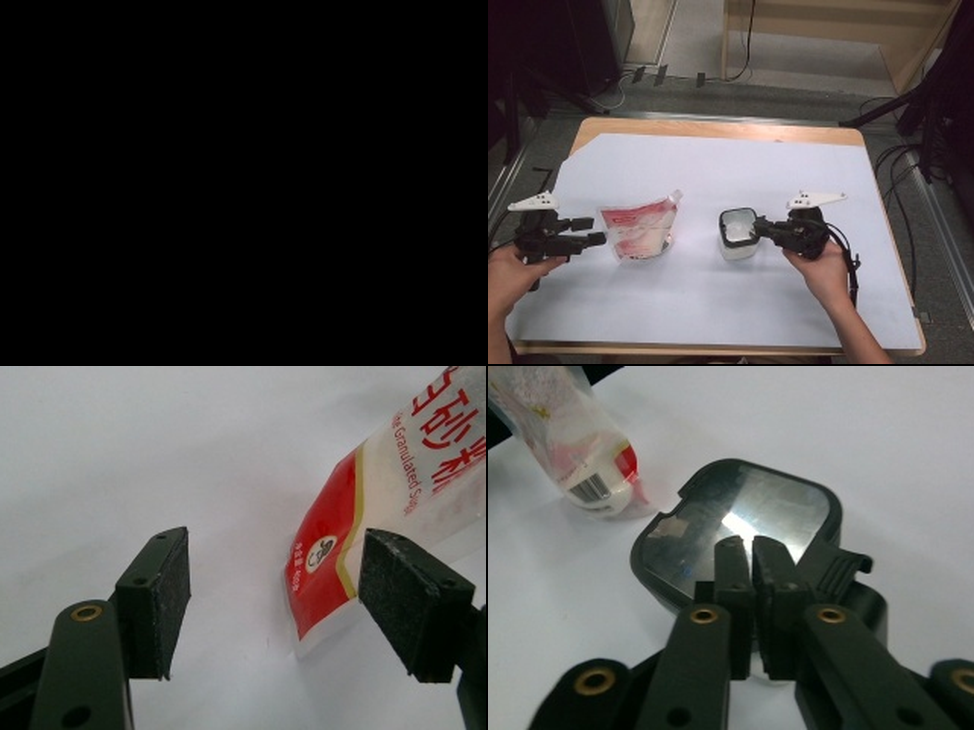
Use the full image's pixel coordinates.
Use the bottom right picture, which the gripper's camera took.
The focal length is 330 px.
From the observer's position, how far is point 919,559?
199 millimetres

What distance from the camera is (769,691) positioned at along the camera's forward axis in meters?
0.179

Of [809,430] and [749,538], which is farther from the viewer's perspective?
[809,430]

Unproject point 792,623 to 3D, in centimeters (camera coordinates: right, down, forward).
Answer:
(1.4, 1.8, 7.8)

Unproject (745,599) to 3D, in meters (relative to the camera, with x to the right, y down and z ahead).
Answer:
(0.003, 0.012, 0.079)

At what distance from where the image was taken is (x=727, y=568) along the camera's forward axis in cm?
8.9

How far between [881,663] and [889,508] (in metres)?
0.192

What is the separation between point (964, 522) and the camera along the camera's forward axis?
0.205 meters

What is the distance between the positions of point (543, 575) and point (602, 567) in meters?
0.060

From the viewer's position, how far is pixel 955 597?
18.1 cm

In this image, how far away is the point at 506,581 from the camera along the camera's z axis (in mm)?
290

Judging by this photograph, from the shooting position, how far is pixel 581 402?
8.31 inches

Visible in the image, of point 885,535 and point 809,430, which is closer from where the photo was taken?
point 885,535

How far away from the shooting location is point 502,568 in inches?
11.89

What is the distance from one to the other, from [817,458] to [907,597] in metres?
0.133

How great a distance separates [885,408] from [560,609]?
31.5 cm

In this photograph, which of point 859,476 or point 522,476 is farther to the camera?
point 522,476

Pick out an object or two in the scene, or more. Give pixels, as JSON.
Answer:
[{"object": "black-rimmed clear lid", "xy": [742, 509]}]
